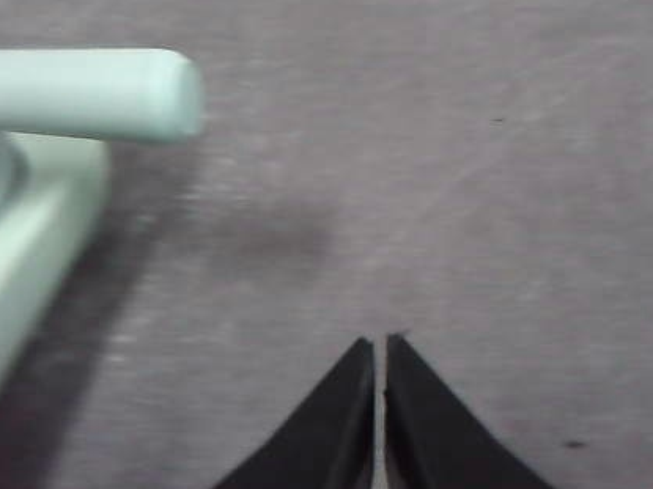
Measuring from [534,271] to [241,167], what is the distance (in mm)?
177

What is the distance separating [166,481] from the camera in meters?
0.25

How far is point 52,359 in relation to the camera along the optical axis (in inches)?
11.71

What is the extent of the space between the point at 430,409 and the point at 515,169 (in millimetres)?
316

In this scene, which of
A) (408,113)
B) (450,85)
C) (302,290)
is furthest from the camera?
(450,85)

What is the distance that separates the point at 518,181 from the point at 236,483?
326 millimetres

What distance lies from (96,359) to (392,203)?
16.1cm

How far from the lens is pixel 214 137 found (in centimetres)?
43.7

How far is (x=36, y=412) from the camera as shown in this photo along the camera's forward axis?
0.907 feet

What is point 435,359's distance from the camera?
11.15 inches

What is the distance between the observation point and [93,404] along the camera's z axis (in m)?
0.28

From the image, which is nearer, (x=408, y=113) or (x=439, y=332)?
(x=439, y=332)

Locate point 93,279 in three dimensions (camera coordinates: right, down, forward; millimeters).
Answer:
(-106, 15, 336)

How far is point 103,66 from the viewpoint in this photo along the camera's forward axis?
0.23 meters

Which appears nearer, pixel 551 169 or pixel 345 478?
pixel 345 478

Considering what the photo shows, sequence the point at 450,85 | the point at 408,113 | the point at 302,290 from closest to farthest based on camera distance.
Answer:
the point at 302,290 → the point at 408,113 → the point at 450,85

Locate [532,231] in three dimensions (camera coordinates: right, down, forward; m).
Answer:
(0.101, -0.006, 0.343)

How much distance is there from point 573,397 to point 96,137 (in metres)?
0.19

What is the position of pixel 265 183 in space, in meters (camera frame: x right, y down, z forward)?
(-0.034, -0.034, 0.393)

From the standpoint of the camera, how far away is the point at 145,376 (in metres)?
0.29

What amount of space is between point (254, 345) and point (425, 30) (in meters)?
0.36

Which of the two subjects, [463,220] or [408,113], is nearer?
[463,220]

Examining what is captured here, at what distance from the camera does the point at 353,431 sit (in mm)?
92
